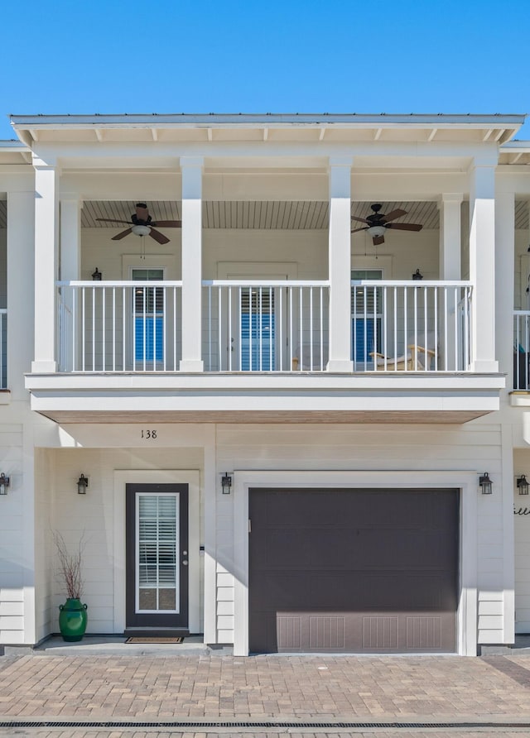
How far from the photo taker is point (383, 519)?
26.2 ft

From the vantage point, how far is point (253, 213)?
29.4 feet

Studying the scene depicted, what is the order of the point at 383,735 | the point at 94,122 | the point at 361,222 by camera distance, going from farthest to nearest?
the point at 361,222
the point at 94,122
the point at 383,735

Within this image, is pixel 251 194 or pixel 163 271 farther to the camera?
pixel 163 271

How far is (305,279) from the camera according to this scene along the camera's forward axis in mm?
9391

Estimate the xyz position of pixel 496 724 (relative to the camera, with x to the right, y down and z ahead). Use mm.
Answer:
(1879, 2888, 5664)

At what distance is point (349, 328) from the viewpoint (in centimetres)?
711

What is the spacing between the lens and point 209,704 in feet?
20.0

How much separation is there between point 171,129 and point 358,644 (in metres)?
5.95

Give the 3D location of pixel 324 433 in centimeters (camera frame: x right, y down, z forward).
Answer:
(67, 73, 787)

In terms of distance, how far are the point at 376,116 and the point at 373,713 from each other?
5549 mm

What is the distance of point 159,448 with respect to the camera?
870 cm

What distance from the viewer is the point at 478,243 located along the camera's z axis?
23.7 feet

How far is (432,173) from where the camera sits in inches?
304

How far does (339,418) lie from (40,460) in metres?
3.47

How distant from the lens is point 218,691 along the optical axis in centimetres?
644

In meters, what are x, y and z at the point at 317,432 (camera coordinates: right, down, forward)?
(0.59, 0.71, 7.86)

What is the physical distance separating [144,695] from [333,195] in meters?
5.15

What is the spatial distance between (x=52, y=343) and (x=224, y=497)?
2.51m

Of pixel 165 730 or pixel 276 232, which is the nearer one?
pixel 165 730

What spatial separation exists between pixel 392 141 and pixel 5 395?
5.02 metres

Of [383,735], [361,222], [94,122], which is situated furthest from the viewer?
[361,222]

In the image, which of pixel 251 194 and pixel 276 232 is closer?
pixel 251 194
